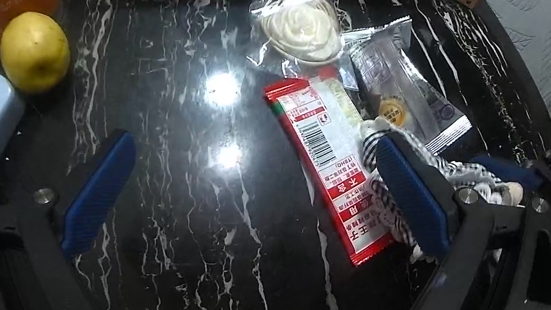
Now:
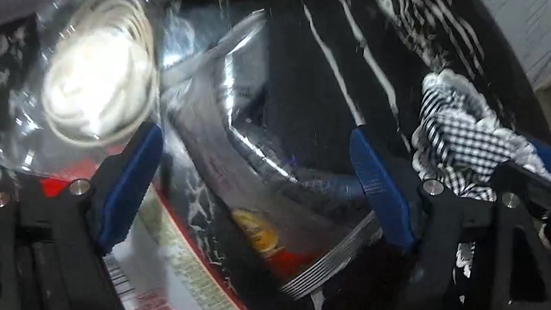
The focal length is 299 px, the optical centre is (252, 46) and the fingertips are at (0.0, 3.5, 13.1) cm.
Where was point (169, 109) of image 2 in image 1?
[351, 54]
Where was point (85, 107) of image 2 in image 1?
[312, 40]
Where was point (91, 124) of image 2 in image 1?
[314, 51]
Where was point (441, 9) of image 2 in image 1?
[480, 33]
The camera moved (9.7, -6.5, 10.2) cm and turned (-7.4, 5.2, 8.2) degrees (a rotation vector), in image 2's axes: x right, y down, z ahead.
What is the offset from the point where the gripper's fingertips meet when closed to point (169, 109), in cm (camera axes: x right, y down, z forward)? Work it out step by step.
Match in image 1: (351, 54)
Lens distortion: small
With the camera's turn undone = (351, 54) rotated by (7.4, -5.2, -8.2) degrees = (320, 4)
Disparity in x = 320 - 169 = 151 px
Pixels from centre = 320 - 252 = 68 px
Depth = (focal length × move right - pixels from centre × move ahead) / disparity = (299 × 9.7 - 68 × 10.2) / 151 = (2900.3 - 693.6) / 151 = 2206.7 / 151 = 14.6 cm
Right of the camera ≈ -4.2 cm
Down from the camera ≈ 3.2 cm
Offset = (right, down, depth) - fingertips = (-4.2, 3.2, 14.6) - (0.0, 3.5, 13.1) = (-4.2, -0.3, 1.5) cm
Between the fingers? no
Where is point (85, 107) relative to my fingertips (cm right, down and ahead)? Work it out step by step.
Match in image 1: (312, 40)
Lens distortion: too large to triangulate
Depth ≈ 12.4 cm
Right of the camera ≈ -8.0 cm
Down from the camera ≈ 2.9 cm
Offset = (right, down, depth) - fingertips = (-8.0, 2.9, 12.4) - (0.0, 3.5, 13.1) = (-8.0, -0.6, -0.7) cm
Between the fingers? no
